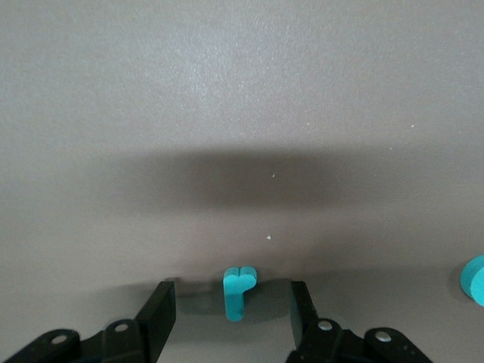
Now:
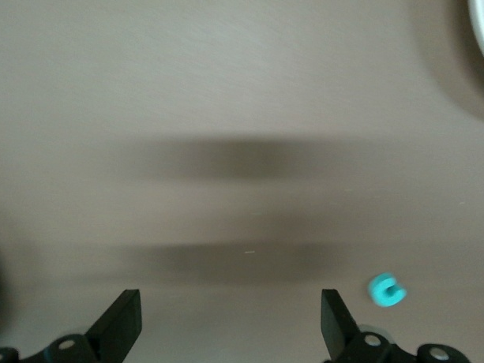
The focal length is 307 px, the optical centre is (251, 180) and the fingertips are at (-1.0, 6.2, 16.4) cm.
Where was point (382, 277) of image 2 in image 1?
[477, 264]
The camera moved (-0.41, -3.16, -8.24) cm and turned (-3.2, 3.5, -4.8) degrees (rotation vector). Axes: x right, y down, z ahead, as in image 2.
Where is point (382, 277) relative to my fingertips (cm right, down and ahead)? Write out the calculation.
Match in image 1: (477, 264)
Lens distortion: small
Without the rotation = (477, 264) rotated by (3.2, -3.5, 4.8) degrees = (440, 260)
Parallax in x = 440 − 382 = 58 px
Pixels from centre = 440 − 251 = 189 px
Depth = (focal length × move right − pixels from centre × move ahead) / parallax = (307 × (-0.41) − 189 × (-8.24)) / 58 = (-125.87 − (-1557.36)) / 58 = 1431.49 / 58 = 24.7 cm
Right of the camera = (x − centre x) × depth / focal length = (382 − 251) × 24.7 / 307 = 10.5 cm
Down from the camera = (y − centre y) × depth / focal length = (277 − 180) × 24.7 / 307 = 7.8 cm
From the fingertips = (right, down, depth) − fingertips = (10.5, 7.8, 24.7) − (-1.0, 6.2, 16.4) = (11.5, 1.6, 8.3) cm
Between the fingers? no
